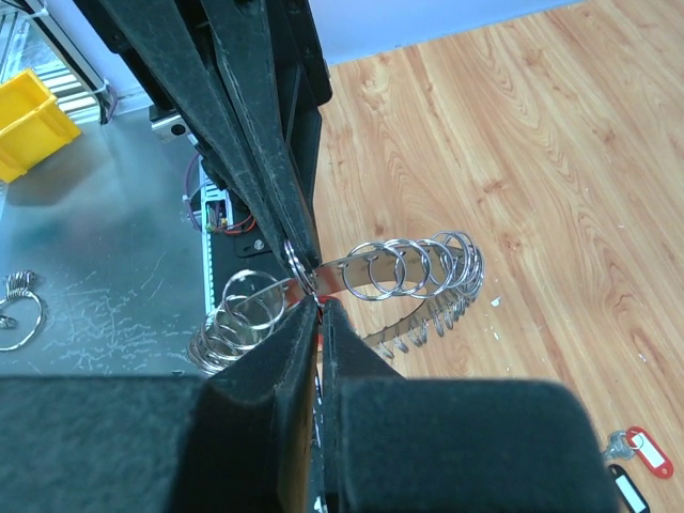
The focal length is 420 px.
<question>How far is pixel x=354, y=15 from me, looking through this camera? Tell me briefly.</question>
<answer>The depth is 28.4 inches.</answer>
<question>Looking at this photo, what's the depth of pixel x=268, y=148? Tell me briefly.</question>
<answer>I'd estimate 4.9 inches.</answer>
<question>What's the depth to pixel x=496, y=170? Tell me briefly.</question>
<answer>Somewhere near 22.9 inches.</answer>
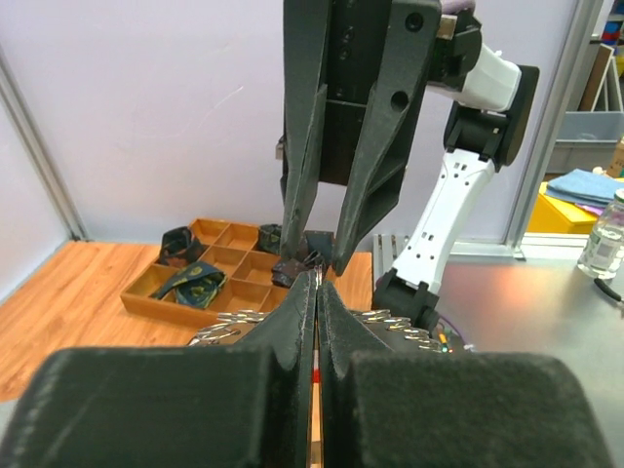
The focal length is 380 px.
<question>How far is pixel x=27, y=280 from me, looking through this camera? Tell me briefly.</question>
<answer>The depth is 30.8 inches.</answer>
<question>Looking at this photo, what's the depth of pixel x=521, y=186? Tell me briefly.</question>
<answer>I'd estimate 29.5 inches.</answer>
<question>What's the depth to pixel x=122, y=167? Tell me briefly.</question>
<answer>Somewhere near 32.6 inches.</answer>
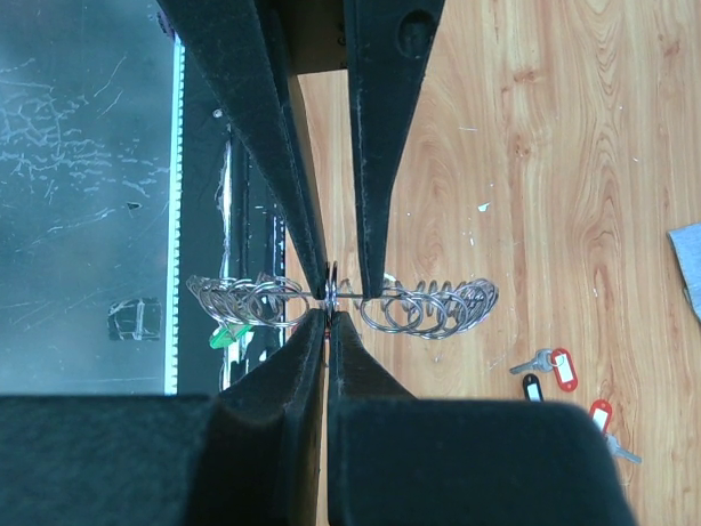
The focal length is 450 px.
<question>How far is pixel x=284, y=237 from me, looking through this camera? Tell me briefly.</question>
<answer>The depth is 19.8 inches.</answer>
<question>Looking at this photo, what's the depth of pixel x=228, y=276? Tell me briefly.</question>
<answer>I'd estimate 19.5 inches.</answer>
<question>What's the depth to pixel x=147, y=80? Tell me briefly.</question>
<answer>Somewhere near 20.2 inches.</answer>
